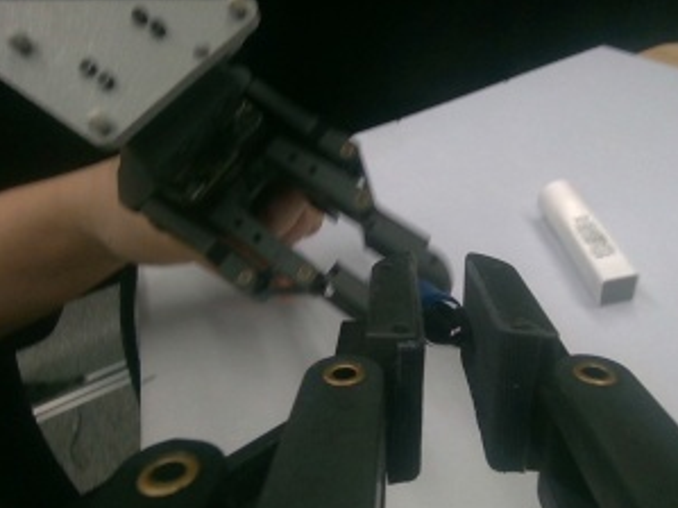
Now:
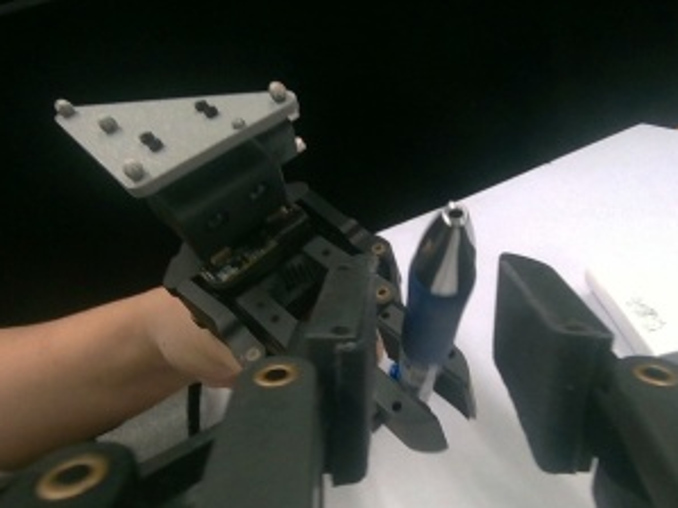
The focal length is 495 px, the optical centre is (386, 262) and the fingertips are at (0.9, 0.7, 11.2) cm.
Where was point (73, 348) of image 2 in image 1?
out of view
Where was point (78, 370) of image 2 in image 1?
out of view
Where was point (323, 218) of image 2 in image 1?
[281, 119]
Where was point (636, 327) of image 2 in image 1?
[585, 254]
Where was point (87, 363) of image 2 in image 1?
[8, 257]
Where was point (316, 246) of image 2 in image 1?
[280, 150]
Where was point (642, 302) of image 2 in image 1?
[593, 228]
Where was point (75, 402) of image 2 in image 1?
out of view
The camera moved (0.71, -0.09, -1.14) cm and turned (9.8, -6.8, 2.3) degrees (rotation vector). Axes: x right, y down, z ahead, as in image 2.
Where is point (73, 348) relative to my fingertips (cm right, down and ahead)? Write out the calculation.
Same point in image 1: out of view, so can't triangulate
Depth by eye ≈ 27.3 cm
Right of the camera = (x − centre x) × depth / focal length = (73 − 386) × 27.3 / 495 = -17.3 cm
Down from the camera = (y − centre y) × depth / focal length = (348 − 262) × 27.3 / 495 = 4.7 cm
From the fingertips = (right, down, depth) − fingertips = (-17.3, 4.7, 27.3) − (0.9, 0.7, 11.2) = (-18.2, 4.0, 16.1) cm
Between the fingers? no
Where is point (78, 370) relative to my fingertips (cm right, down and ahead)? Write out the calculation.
Same point in image 1: out of view, so can't triangulate
Depth by eye ≈ 27.4 cm
Right of the camera ≈ -17.2 cm
Down from the camera ≈ 6.0 cm
From the fingertips = (right, down, depth) − fingertips = (-17.2, 6.0, 27.4) − (0.9, 0.7, 11.2) = (-18.1, 5.3, 16.2) cm
Between the fingers? no
